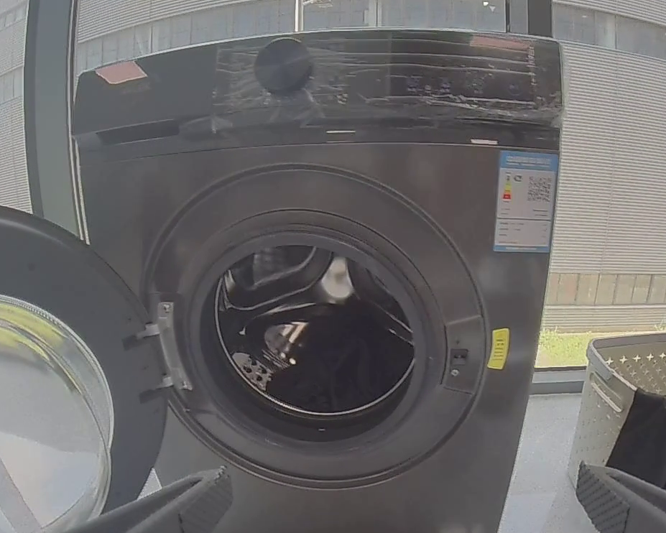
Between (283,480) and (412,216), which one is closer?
(412,216)

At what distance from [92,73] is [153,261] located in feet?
0.860

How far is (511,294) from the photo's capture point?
39.7 cm

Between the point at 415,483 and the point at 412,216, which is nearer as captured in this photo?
the point at 412,216

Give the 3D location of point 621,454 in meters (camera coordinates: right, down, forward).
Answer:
(0.485, 0.325, 0.471)

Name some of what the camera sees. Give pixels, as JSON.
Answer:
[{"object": "washing machine", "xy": [325, 297]}]

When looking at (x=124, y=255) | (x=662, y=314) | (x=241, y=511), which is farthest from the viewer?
(x=662, y=314)

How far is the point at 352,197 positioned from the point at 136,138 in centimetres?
27.4

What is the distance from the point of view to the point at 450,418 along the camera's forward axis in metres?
0.457

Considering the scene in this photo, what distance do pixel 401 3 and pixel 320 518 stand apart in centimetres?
122.1

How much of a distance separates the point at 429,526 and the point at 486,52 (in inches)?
26.54

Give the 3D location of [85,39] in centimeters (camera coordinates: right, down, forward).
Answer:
(-89.6, -79.5, 109.9)

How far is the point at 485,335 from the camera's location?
0.418 metres

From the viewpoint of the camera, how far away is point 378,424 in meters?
0.481

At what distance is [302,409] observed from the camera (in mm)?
583

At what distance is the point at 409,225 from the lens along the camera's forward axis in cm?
40.3

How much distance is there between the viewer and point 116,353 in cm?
42.5

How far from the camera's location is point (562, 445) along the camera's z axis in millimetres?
810
